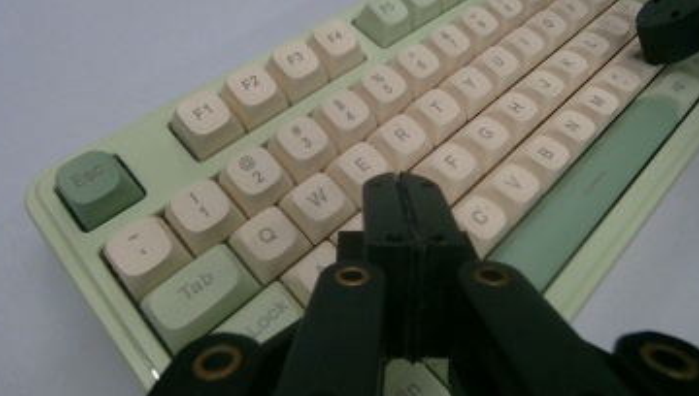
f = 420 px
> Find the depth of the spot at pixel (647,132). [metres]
0.155 metres.
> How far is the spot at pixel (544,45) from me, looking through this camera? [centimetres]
17.4 centimetres.
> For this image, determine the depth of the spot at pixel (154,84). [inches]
7.5 inches.
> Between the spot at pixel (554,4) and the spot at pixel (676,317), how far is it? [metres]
0.138 metres.
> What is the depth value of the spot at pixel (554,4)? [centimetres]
18.8 centimetres.
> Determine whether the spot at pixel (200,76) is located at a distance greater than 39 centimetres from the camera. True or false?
False.
